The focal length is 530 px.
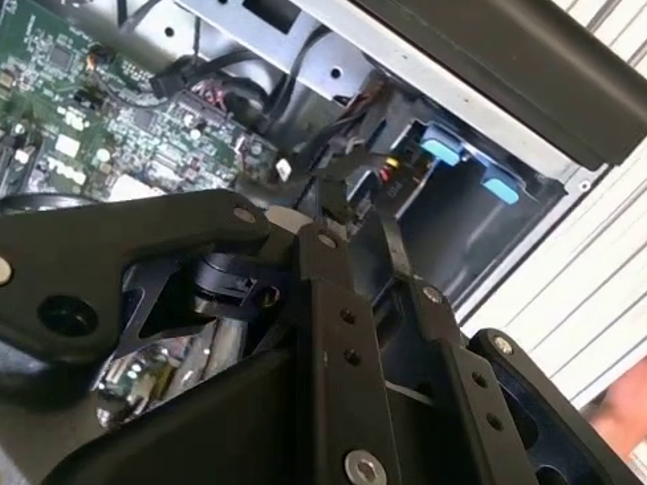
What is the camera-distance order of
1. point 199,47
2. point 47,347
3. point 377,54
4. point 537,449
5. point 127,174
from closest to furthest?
point 47,347
point 537,449
point 377,54
point 199,47
point 127,174

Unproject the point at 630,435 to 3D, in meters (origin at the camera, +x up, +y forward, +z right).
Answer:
(-0.231, 0.618, 0.368)

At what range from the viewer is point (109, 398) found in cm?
45.5

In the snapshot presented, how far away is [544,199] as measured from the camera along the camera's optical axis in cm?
22.1

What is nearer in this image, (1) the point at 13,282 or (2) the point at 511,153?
(1) the point at 13,282

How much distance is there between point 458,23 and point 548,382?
12.2cm

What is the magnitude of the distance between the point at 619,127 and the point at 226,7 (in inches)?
6.79

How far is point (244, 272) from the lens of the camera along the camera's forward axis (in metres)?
0.104

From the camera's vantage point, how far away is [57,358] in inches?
2.45

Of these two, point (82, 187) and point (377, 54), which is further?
point (82, 187)

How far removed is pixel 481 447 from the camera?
75 millimetres

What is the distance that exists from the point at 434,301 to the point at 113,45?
0.968 ft

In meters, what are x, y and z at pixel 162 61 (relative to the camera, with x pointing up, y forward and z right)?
(0.116, 0.335, -0.103)

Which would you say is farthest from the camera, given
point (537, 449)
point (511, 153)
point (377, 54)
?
point (511, 153)

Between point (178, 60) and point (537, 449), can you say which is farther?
point (178, 60)

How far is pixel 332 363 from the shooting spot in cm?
7.9

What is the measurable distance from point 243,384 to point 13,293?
0.033 meters

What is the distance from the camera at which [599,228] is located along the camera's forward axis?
0.408 metres

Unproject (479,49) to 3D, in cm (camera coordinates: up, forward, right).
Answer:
(6.6, 17.8, 5.3)

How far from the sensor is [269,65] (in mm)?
336

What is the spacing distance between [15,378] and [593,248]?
43.3 cm

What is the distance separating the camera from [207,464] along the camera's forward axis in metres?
0.064

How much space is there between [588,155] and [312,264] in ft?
0.470
